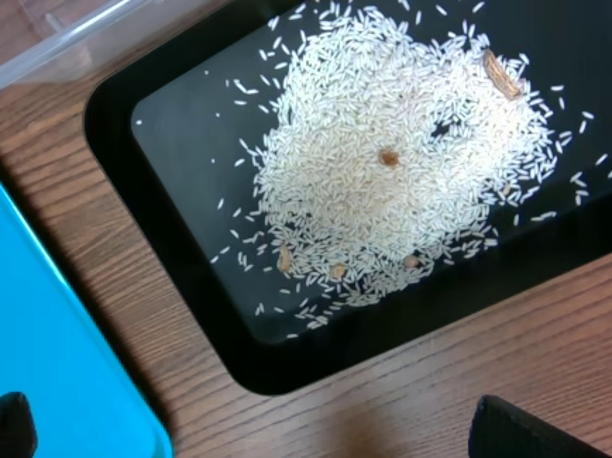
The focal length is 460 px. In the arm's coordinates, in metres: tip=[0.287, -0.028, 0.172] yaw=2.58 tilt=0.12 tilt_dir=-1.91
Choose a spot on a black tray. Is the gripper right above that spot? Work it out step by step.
Black tray: at (274, 367)
Where the gripper would land: (260, 217)
Error right in the image ~ 0.009 m
Error up in the image ~ -0.092 m
Image right, in the arm's axes = (cos(yaw), sin(yaw)) = (cos(2.58), sin(2.58)) = (-0.846, 0.533)
Image up, in the arm's axes = (-sin(yaw), cos(yaw)) = (-0.533, -0.846)
Move = error right * image right + error up * image up = 0.009 * (-0.846, 0.533) + (-0.092) * (-0.533, -0.846) = (0.041, 0.083) m
New position = tip + move = (0.287, -0.028) + (0.041, 0.083) = (0.328, 0.055) m
Length of the move = sqrt(0.041**2 + 0.083**2) = 0.093 m
Lined up (within 0.02 m)? 0.093 >= 0.02, so no
